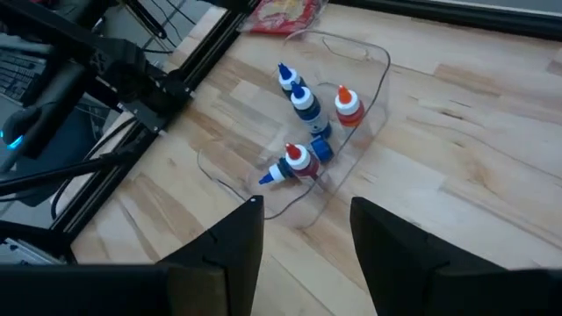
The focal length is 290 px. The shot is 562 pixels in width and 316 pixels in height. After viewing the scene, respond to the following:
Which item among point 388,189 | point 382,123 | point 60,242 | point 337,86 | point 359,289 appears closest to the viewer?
point 359,289

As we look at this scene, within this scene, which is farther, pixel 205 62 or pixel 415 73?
pixel 205 62

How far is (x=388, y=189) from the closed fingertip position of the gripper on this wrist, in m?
0.30

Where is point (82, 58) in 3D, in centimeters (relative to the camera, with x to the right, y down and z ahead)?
(-34.5, -17.5, 49.1)

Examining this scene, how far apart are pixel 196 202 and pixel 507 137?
470 mm

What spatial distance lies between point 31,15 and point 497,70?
680 mm

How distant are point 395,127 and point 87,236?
2.075 feet

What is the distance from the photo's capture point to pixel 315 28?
565 millimetres

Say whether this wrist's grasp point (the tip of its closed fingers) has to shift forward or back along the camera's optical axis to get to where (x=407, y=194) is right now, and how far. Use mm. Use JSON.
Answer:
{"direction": "forward", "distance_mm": 259}

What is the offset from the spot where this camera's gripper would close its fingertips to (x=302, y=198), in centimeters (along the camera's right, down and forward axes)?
(2.0, 4.1, 31.7)

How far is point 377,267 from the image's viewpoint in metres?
0.08

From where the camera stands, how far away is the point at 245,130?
53.2 cm

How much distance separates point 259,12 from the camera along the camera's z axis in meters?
0.64

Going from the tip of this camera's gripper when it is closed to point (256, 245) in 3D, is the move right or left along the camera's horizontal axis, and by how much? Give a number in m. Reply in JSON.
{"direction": "left", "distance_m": 0.018}

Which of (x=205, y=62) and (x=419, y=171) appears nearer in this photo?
(x=419, y=171)

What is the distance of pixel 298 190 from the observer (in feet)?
1.43

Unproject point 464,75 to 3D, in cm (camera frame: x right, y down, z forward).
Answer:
(25.8, -11.8, 40.1)

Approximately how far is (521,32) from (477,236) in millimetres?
293

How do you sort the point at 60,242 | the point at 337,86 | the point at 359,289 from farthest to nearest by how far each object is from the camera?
the point at 60,242 > the point at 337,86 > the point at 359,289

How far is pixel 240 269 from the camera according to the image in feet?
0.23

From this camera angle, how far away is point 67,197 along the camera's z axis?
66.0 cm

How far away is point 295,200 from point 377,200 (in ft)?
0.39

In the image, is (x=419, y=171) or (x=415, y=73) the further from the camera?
(x=415, y=73)

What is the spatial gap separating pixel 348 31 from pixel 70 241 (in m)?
0.71

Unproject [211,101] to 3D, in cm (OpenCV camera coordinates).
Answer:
(-15.0, -12.3, 60.7)

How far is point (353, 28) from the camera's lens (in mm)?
526

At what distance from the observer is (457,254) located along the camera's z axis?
2.50 inches
